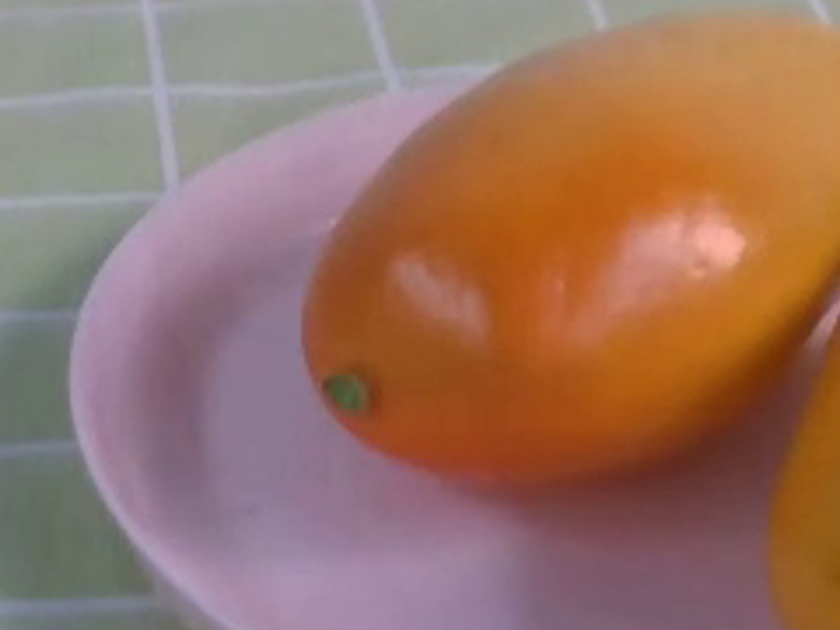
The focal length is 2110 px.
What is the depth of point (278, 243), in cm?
38.0
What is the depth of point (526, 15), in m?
0.458
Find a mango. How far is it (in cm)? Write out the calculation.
Pixel: (596, 250)
Endpoints: (466, 88), (768, 390)
Apparent size = √((768 - 466)² + (390 - 88)²) = 427 px
True size ≈ 6.4 cm
Depth = focal length × true size / apparent size = 2110 × 6.4 / 427 = 31.6 cm
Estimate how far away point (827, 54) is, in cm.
33.4
